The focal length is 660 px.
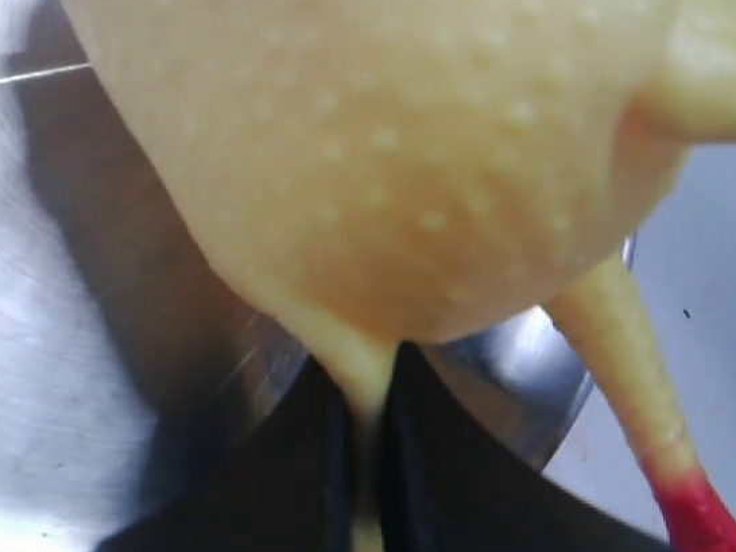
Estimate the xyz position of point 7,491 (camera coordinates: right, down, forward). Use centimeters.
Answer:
(-6.3, 3.8, 12.0)

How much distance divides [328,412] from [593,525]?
0.037 metres

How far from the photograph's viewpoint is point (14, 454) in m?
0.121

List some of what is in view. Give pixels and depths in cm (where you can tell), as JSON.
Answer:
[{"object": "chicken", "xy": [374, 143]}, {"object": "plate", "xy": [10, 347], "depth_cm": 12.3}]

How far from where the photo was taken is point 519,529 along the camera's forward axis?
0.061 metres

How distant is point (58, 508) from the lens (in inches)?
4.84

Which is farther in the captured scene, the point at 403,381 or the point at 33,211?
the point at 33,211

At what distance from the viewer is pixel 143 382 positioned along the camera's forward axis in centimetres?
13.3

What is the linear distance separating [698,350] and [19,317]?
0.192 m

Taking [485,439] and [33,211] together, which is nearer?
[485,439]

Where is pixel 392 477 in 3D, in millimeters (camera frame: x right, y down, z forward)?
(3, 25, 86)

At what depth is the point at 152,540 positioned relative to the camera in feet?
0.188

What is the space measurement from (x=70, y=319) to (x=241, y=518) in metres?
0.082

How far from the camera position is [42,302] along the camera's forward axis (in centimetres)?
12.6

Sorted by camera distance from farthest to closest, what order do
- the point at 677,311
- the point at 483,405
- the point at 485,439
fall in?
the point at 677,311, the point at 483,405, the point at 485,439

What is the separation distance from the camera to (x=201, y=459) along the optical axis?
136 millimetres

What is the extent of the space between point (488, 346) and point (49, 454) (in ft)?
0.327

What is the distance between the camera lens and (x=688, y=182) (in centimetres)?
22.8
